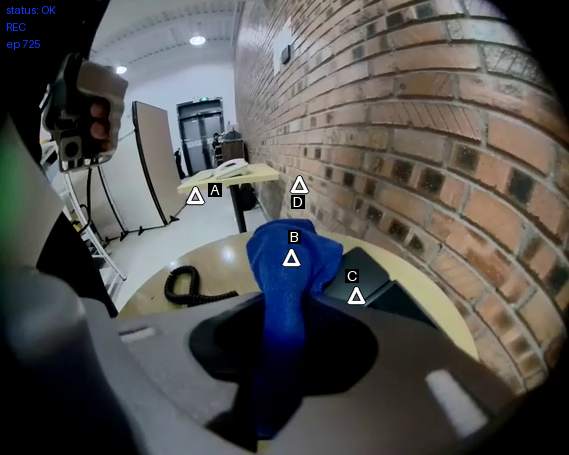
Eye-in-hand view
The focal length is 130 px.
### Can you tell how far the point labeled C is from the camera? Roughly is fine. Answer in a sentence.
The distance from the camera to the point labeled C comes out to 10 cm.

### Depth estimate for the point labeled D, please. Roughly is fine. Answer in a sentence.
The camera depth at the point labeled D is 68 cm.

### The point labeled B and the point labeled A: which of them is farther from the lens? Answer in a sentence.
Between the point labeled A and the point labeled B, the one that lies farther from the camera is the point labeled A.

